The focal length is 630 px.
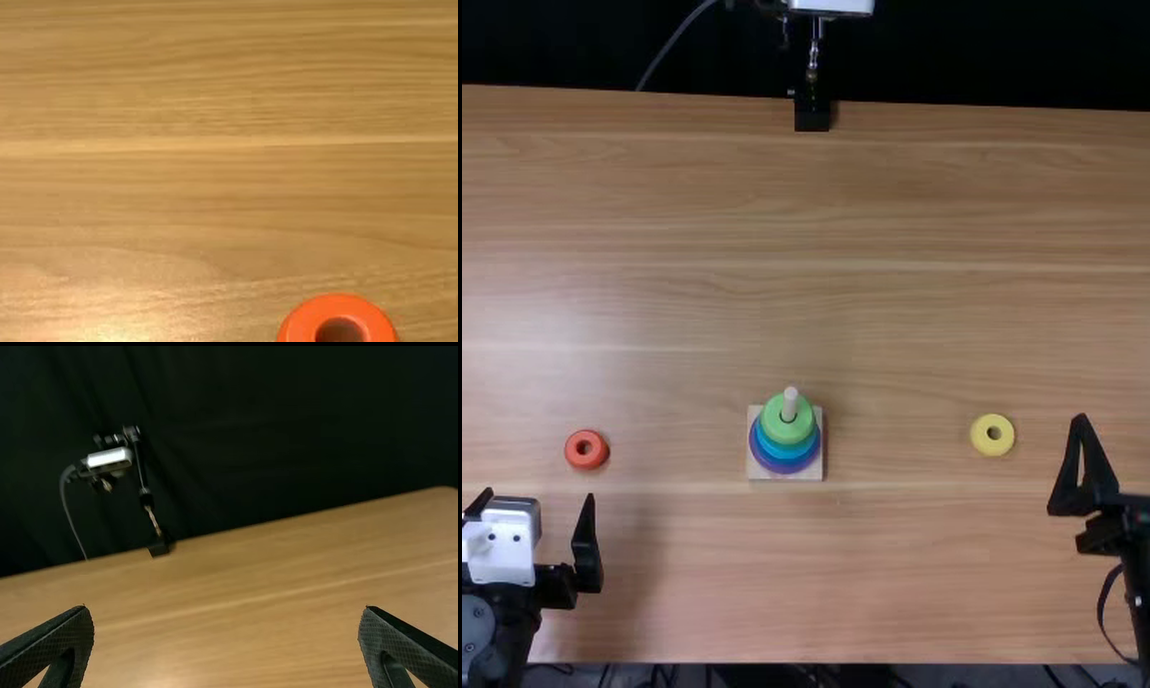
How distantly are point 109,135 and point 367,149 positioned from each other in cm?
12.5

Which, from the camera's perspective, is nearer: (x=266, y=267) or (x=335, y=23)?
(x=266, y=267)

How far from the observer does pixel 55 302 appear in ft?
0.804

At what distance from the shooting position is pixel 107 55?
0.367m

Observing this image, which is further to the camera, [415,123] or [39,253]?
[415,123]

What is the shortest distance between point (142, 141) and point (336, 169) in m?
0.095

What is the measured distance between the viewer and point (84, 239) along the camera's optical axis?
268mm

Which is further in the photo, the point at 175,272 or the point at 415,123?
the point at 415,123

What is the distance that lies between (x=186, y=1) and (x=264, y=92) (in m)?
0.108

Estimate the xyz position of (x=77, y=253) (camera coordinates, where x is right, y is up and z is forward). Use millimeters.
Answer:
(-61, -34, 263)

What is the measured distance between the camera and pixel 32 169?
0.301 meters

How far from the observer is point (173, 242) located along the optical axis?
0.264m

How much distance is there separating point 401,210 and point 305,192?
43 mm

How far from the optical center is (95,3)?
0.408 metres

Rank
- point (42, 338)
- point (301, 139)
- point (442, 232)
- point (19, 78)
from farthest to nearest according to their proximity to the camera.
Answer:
1. point (19, 78)
2. point (301, 139)
3. point (442, 232)
4. point (42, 338)

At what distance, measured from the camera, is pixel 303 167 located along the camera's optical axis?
292 millimetres

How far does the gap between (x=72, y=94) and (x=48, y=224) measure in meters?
0.091

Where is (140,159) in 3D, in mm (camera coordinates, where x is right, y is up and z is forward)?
(-41, 5, 302)

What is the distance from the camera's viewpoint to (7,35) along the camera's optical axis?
1.265 ft

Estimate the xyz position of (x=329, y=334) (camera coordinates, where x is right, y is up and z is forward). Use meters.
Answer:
(0.035, -0.057, 0.211)

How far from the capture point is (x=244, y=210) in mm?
274

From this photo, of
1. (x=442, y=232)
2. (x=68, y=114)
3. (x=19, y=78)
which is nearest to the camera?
(x=442, y=232)

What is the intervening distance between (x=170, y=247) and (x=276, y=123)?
9.0 cm
